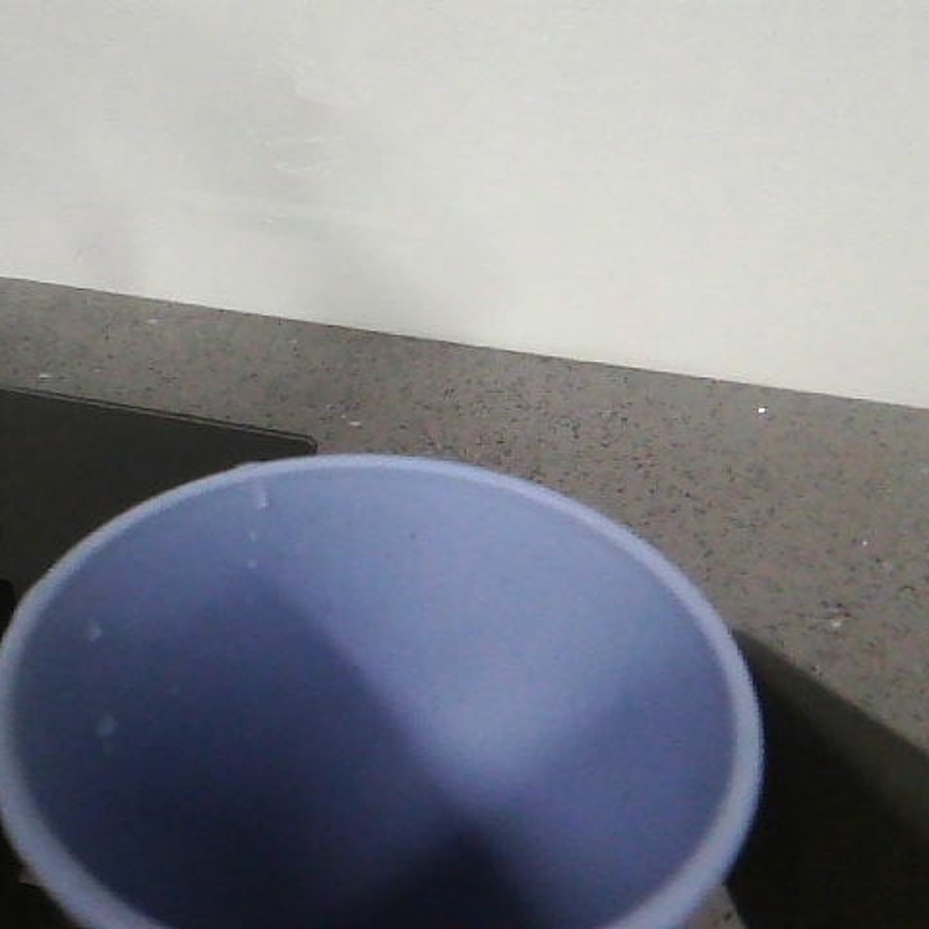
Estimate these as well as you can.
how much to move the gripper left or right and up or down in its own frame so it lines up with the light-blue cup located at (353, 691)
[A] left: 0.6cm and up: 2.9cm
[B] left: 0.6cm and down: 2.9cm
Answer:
B
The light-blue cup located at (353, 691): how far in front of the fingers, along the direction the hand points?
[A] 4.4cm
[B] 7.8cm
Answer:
A
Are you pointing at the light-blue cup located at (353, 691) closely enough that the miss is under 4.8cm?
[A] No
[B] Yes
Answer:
B
